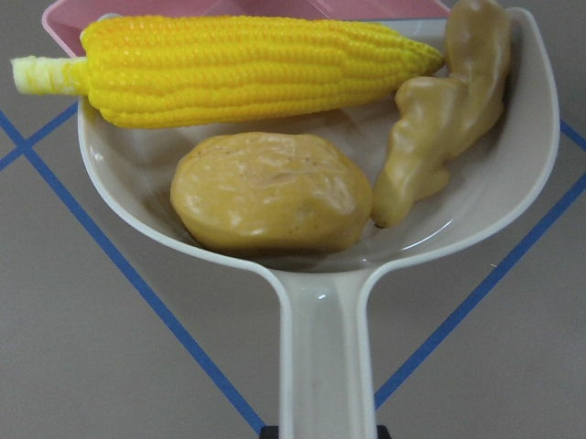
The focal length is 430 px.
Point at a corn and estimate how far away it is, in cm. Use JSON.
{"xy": [153, 72], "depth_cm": 17.5}
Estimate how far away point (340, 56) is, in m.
0.194
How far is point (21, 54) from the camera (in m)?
0.444
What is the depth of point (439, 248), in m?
0.165
